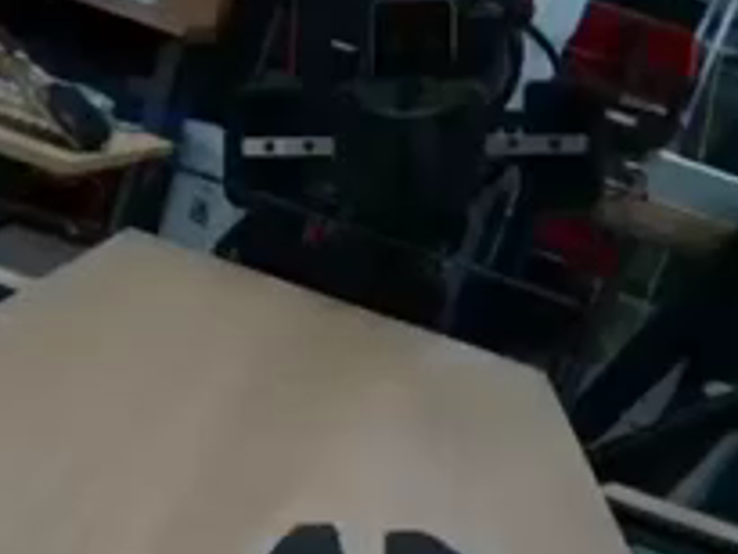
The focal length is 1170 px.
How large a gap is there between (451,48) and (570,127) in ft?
0.241

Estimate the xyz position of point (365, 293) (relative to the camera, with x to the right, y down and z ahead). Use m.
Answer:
(-0.004, 0.009, 0.574)

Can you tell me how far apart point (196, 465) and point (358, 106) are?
12.17 inches

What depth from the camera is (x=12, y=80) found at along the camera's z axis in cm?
235.2

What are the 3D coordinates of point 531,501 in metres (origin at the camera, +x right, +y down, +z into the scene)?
(0.046, 0.067, 0.344)

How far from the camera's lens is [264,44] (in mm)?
5052

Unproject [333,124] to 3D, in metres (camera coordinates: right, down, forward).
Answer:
(-0.020, -0.075, 0.594)

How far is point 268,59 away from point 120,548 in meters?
4.941

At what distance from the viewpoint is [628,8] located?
4610 millimetres

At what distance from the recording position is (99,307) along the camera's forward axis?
0.388 metres

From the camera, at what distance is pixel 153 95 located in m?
4.830

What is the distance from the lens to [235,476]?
0.933ft

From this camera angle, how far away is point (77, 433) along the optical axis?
275 mm

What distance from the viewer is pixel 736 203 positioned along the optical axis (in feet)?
8.826

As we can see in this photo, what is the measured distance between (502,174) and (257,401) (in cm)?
28.1

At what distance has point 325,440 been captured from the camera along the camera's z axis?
335 millimetres
